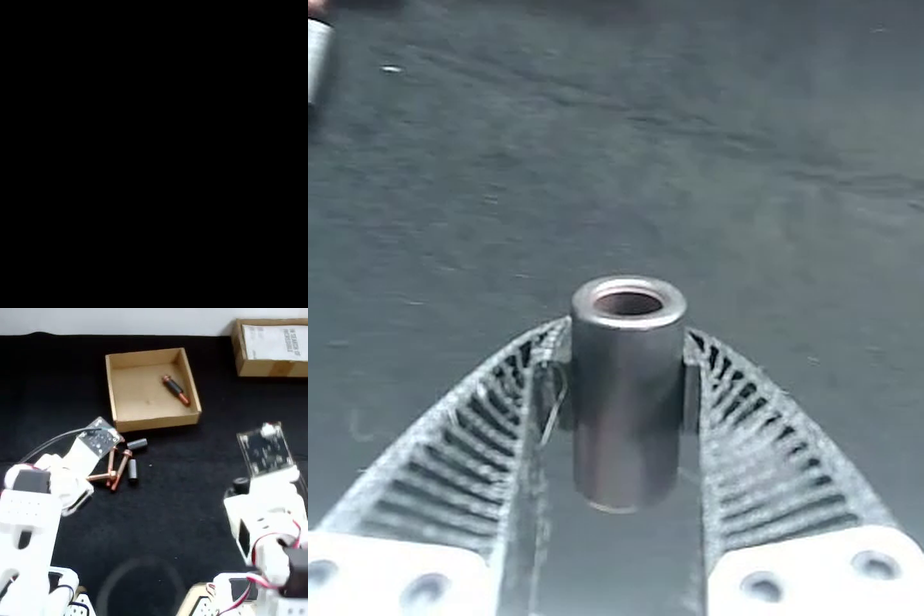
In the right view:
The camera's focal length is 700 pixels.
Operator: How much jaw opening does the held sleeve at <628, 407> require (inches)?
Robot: approx. 0.8in
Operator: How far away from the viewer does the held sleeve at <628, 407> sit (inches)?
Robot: approx. 4.8in
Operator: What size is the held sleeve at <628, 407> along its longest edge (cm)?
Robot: approx. 4.3cm
